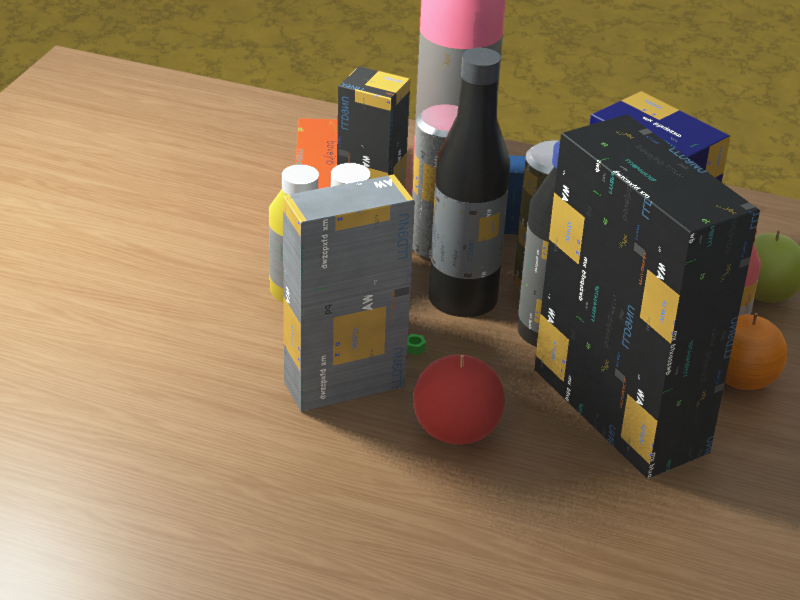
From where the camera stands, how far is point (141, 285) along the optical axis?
1363mm

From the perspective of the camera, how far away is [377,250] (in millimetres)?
1173

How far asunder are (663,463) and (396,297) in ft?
0.776

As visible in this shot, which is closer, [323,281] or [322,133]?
[323,281]

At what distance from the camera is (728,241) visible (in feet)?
3.553

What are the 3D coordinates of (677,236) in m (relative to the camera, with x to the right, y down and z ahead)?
(0.188, -0.043, 1.070)

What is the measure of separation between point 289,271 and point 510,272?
28.1 cm

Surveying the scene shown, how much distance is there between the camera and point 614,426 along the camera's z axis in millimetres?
1206

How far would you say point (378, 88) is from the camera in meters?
1.266

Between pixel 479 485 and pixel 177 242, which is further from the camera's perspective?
pixel 177 242

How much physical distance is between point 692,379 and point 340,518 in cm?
27.4

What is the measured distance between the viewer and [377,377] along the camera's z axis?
1.246m

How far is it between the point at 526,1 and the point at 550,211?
2274 millimetres

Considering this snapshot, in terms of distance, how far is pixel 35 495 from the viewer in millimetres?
1149

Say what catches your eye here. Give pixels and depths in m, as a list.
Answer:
- nut (416, 344): 1.297 m

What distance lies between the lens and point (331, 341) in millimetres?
1206

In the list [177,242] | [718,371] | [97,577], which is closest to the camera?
[97,577]

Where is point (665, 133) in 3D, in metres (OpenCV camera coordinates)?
(0.217, -0.136, 1.295)
